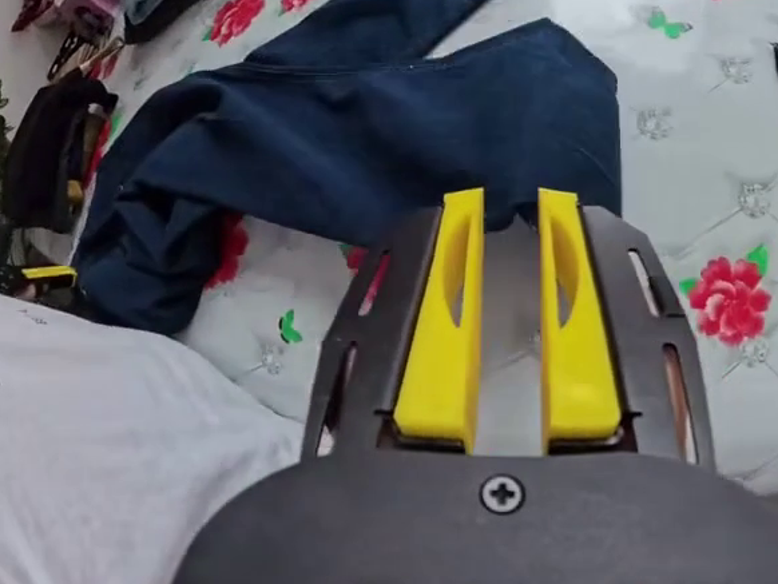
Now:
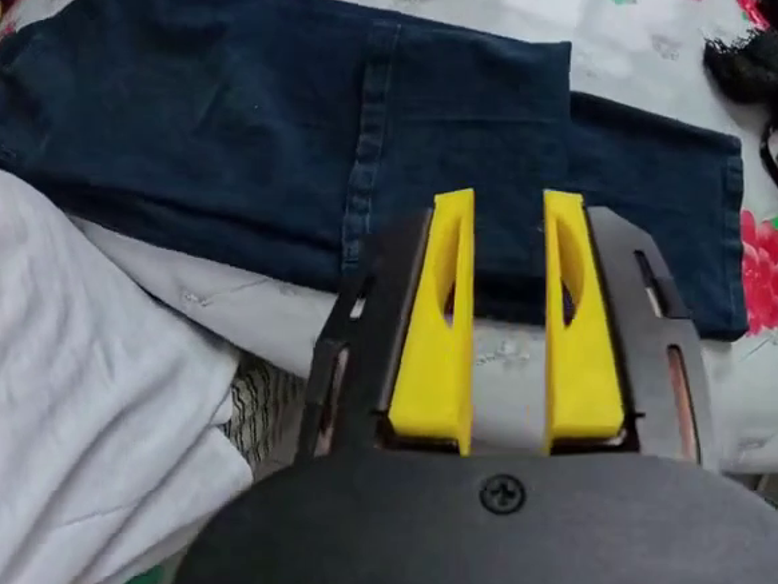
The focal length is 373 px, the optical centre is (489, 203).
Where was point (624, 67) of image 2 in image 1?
[702, 111]
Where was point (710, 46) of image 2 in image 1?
out of view
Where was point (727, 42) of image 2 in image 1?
out of view
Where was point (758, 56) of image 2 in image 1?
out of view
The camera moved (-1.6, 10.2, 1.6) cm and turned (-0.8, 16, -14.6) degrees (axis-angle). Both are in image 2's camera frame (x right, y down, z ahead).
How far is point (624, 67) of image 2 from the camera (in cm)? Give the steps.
Same point in image 1: (702, 111)
Lens distortion: too large to triangulate
Depth by eye ≈ 41.0 cm
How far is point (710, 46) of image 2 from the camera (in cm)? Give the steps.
Same point in image 1: out of view, so can't triangulate
Depth by eye ≈ 43.4 cm
